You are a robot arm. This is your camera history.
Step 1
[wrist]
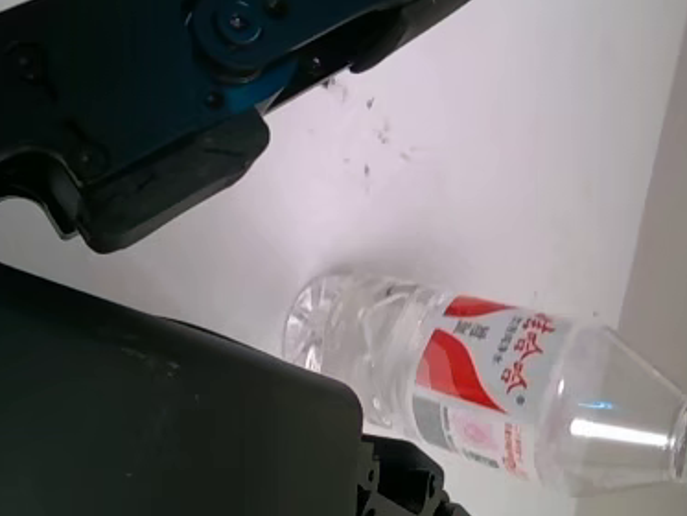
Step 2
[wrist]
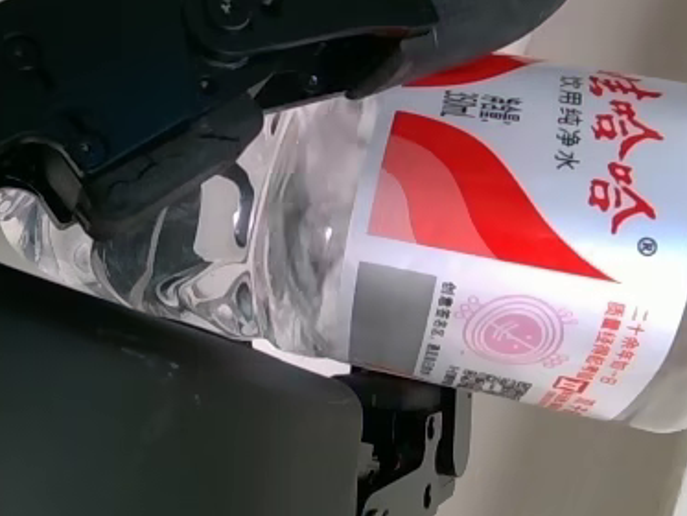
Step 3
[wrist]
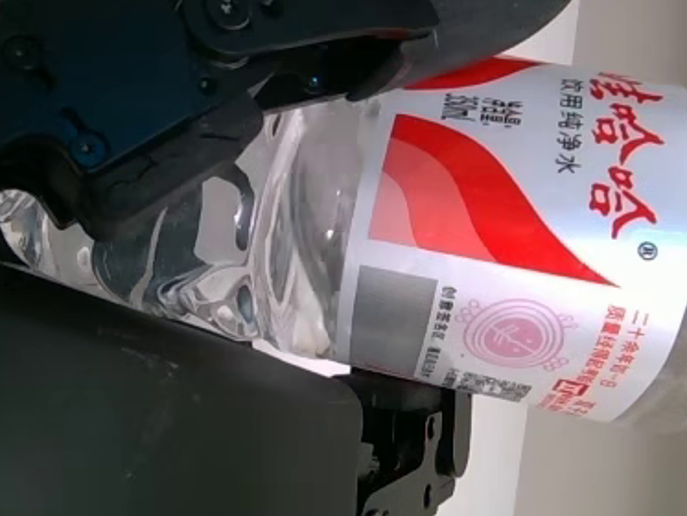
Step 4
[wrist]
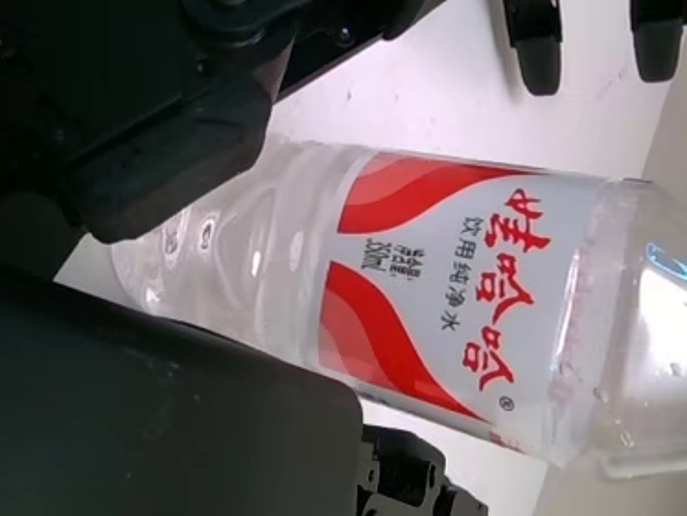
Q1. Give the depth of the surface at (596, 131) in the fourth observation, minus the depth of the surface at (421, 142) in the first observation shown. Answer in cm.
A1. 17.4 centimetres

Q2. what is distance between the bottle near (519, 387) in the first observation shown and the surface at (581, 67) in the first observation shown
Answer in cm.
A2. 34.0 centimetres

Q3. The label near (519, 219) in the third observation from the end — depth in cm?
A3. 9.9 centimetres

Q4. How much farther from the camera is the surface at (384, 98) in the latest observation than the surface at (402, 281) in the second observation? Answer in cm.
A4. 17.2 centimetres

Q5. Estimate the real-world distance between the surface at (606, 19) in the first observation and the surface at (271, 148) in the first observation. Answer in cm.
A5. 36.3 centimetres

